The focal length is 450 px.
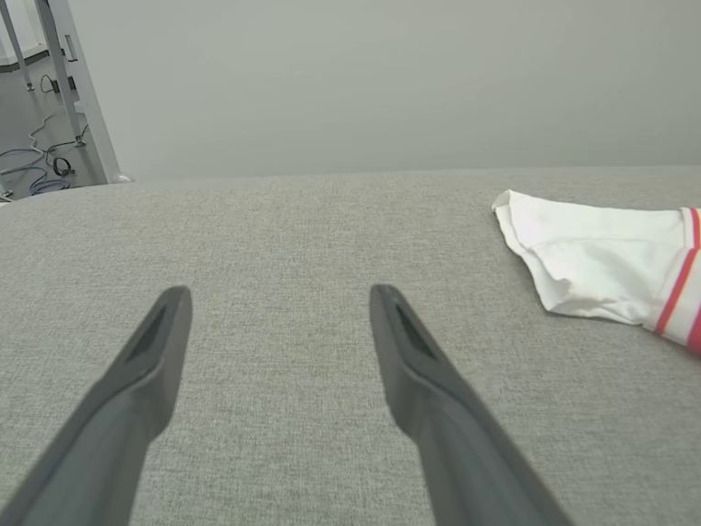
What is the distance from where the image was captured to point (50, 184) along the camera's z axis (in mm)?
1200

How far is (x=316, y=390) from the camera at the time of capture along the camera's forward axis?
8.32 inches

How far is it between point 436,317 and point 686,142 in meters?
0.563

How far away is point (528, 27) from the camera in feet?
1.824

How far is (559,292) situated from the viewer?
256 millimetres

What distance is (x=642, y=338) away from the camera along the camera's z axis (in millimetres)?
245

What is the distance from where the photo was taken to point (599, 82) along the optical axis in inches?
23.35

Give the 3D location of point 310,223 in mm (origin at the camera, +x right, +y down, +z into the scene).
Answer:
(-30, -29, 329)

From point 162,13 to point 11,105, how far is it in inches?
75.05

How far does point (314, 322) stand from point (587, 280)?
5.64 inches

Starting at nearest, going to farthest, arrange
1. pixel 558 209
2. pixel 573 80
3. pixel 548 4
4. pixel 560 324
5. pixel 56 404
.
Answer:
pixel 56 404 < pixel 560 324 < pixel 558 209 < pixel 548 4 < pixel 573 80

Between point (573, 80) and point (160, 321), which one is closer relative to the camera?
point (160, 321)

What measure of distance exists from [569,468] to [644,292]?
0.354 feet

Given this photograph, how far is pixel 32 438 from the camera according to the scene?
0.600 feet

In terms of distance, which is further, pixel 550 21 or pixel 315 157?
pixel 315 157

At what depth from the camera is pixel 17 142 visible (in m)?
1.510

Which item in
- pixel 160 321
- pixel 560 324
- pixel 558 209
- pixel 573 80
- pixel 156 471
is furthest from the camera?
pixel 573 80

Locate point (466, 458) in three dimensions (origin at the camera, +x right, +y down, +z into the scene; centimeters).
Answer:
(1.6, 2.8, 6.8)

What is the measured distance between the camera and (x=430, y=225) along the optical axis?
327mm

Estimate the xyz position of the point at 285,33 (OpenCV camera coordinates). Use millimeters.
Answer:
(-81, -287, 556)

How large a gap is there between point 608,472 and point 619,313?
3.62 inches

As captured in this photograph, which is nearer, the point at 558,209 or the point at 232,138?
the point at 558,209

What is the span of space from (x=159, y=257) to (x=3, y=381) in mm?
123
